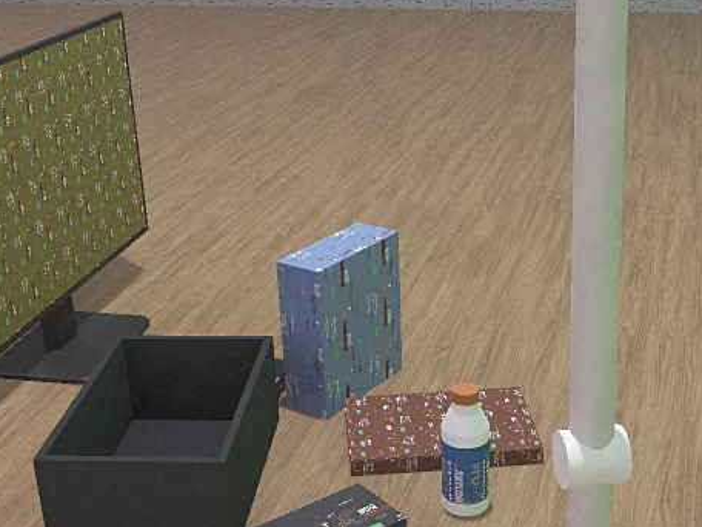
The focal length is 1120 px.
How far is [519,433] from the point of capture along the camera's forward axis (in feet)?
4.443

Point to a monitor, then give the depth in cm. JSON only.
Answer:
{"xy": [26, 202], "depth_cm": 153.3}

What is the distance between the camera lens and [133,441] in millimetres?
1416

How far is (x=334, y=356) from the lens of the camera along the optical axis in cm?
143.7

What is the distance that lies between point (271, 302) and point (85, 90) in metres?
0.435

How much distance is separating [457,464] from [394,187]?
1.206 meters

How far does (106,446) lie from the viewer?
136.1cm

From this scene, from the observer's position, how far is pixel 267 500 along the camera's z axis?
1.283m

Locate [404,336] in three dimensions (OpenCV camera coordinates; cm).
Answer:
(7.9, 10.9, 167.5)

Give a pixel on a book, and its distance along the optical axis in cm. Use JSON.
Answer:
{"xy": [416, 430], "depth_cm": 137.2}

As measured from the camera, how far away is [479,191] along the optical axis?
2307 millimetres

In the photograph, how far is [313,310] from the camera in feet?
4.597

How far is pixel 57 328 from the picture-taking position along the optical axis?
1.649 metres

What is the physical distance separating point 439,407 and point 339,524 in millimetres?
298

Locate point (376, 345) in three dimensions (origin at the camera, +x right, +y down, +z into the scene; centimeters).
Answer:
(3.4, 11.1, 151.0)
